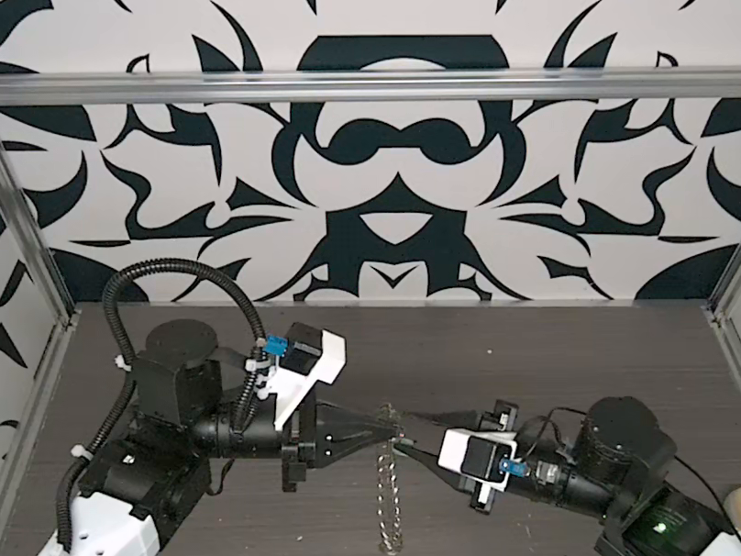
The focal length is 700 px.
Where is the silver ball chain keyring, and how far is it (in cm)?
(390, 523), 65.5 cm
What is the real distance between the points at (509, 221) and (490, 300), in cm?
17.3
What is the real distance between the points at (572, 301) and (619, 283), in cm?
8.6
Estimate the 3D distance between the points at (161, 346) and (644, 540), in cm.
41.4
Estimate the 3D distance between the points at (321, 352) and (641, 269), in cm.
86.3
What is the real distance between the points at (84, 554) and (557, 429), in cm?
38.0
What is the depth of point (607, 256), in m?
1.199
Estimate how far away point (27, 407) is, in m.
1.154
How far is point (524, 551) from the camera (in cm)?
94.9
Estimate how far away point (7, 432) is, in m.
1.104
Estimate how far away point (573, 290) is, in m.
1.258
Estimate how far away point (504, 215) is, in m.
1.134
